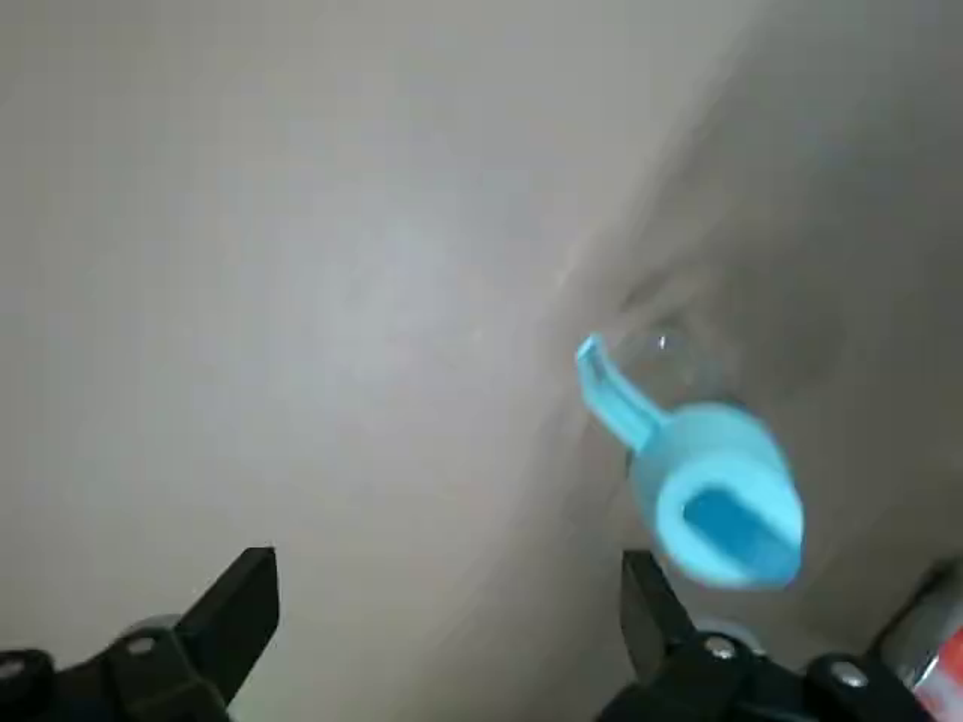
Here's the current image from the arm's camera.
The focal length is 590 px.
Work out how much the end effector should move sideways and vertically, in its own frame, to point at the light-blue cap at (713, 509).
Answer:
Right by 4.2in and down by 0.9in.
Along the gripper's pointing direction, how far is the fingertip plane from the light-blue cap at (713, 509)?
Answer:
Around 3.8in.
